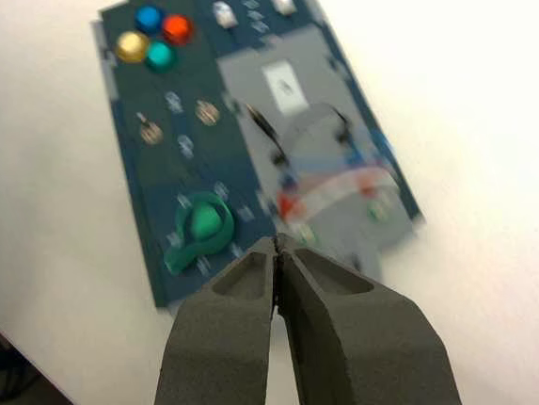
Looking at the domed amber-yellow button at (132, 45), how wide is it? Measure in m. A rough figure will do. ~0.03 m
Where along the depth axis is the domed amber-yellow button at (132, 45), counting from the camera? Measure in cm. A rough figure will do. ~39 cm
